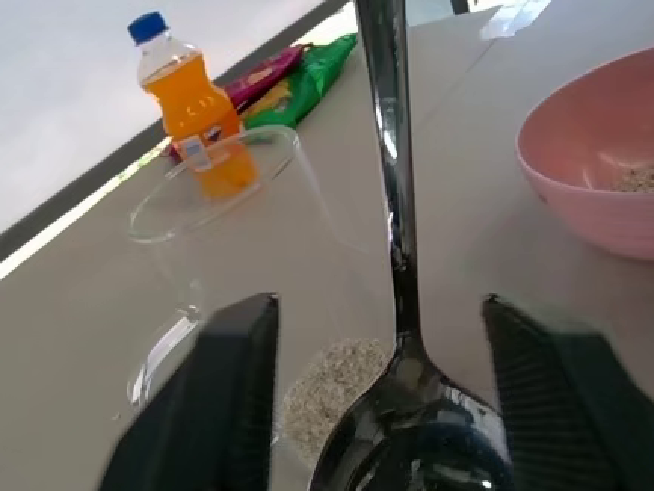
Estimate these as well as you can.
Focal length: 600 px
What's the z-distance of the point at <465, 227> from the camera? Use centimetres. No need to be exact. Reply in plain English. The camera sees the point at <465, 227> at a depth of 33 centimetres.
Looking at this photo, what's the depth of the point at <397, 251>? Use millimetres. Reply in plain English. The estimated depth of the point at <397, 251> from the camera is 112 millimetres.
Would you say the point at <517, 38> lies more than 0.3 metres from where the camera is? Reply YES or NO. YES.
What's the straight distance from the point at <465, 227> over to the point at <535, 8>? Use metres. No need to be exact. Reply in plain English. In the real scene, the point at <465, 227> and the point at <535, 8> are separated by 0.37 metres, point to point.
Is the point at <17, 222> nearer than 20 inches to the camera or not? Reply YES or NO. NO.
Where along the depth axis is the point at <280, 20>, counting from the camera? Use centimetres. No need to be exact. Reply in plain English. The z-distance from the camera to the point at <280, 20> is 103 centimetres.
